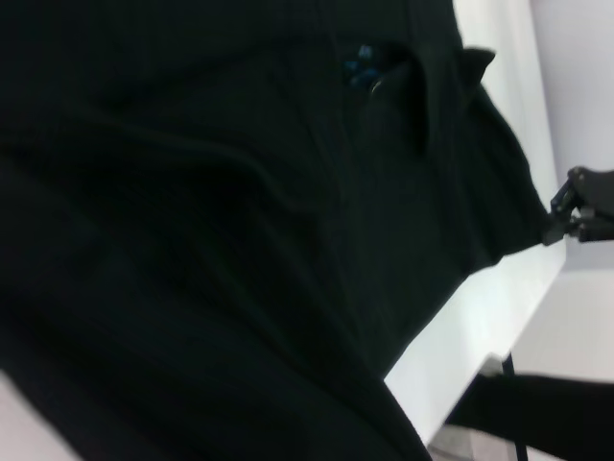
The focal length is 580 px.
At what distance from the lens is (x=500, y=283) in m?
0.56

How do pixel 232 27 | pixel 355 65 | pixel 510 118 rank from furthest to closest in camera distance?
pixel 510 118, pixel 355 65, pixel 232 27

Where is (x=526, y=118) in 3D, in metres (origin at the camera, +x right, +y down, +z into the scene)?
(0.274, -0.139, 0.715)

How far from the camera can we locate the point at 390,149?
1.269ft

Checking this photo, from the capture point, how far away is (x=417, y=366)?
390mm

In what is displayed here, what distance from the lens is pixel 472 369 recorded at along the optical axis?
47.5cm

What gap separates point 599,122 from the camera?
0.80 metres

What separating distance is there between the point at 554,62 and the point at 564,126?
88 mm

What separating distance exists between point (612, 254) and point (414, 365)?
1.717ft

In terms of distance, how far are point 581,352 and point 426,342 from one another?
541 mm

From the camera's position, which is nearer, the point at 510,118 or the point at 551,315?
the point at 510,118

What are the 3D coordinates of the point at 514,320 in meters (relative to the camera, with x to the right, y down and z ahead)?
(0.214, 0.087, 0.589)

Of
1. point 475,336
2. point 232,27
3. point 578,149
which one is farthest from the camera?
point 578,149

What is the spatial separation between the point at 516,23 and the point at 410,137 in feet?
1.34

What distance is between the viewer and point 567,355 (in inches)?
33.32

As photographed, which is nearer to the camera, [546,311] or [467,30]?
[467,30]

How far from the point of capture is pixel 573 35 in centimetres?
78.5

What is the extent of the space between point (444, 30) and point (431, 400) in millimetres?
294

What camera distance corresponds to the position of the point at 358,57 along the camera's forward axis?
36.3 cm

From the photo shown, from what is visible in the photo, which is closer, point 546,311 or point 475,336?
point 475,336

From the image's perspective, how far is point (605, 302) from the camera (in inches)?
31.64

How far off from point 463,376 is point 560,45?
547 millimetres

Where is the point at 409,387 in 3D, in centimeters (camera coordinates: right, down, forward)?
(7.0, 9.9, 37.6)
